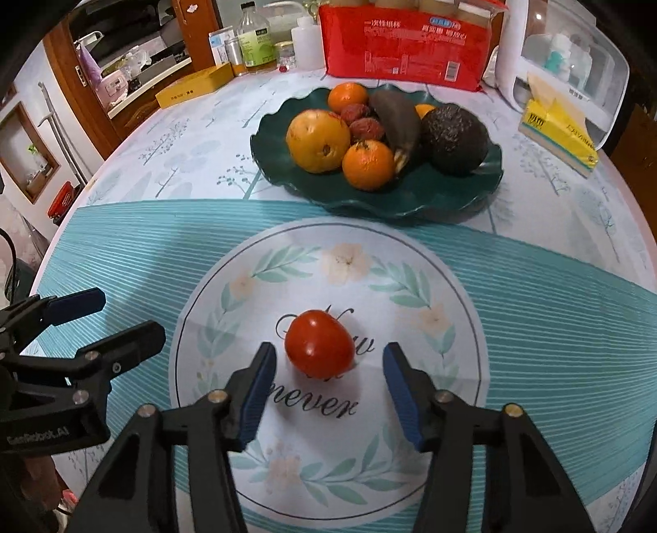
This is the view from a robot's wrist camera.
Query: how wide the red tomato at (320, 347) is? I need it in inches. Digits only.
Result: 1.4
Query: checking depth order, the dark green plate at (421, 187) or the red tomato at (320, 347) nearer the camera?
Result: red tomato
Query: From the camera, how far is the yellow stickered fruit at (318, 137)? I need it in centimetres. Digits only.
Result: 16.1
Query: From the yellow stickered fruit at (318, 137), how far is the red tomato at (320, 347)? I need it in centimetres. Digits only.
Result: 14.3
